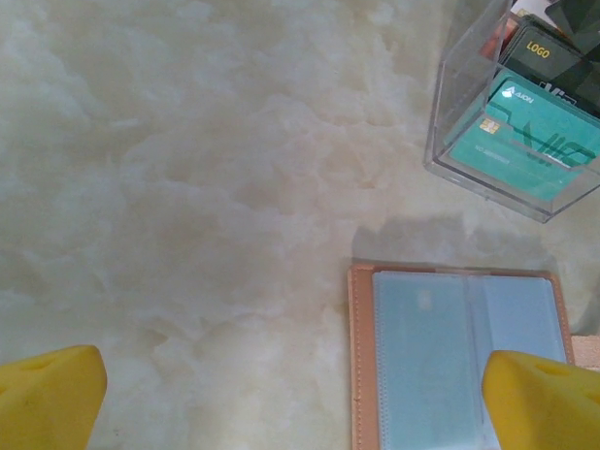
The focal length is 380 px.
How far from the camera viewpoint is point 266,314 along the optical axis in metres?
0.192

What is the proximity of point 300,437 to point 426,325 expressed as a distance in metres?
0.088

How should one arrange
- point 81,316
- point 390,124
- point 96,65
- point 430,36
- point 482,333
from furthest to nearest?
point 430,36
point 390,124
point 482,333
point 96,65
point 81,316

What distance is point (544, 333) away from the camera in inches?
9.36

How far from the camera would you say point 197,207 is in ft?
0.638

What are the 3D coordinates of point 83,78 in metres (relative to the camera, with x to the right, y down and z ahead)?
(-0.111, -0.075, 0.192)

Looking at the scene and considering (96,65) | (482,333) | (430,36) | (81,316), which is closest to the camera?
(81,316)

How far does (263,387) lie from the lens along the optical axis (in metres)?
0.183

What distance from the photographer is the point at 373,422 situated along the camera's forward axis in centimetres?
19.2

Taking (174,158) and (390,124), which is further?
(390,124)

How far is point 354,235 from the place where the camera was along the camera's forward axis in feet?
0.726

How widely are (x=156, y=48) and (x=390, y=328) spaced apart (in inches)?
7.86

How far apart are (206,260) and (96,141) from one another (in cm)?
8.0

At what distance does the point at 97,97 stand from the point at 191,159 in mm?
56

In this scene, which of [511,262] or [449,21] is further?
[449,21]

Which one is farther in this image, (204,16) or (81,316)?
(204,16)

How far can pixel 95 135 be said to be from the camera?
187 mm

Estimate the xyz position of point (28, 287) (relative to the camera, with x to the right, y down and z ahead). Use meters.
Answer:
(-0.117, 0.027, 0.160)

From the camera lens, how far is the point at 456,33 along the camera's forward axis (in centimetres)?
29.9

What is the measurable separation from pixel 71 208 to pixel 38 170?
24 mm

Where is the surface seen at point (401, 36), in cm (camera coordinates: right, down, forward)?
(7.3, -13.6, 27.7)

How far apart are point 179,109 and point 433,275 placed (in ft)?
0.561

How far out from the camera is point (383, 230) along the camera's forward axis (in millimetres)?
229
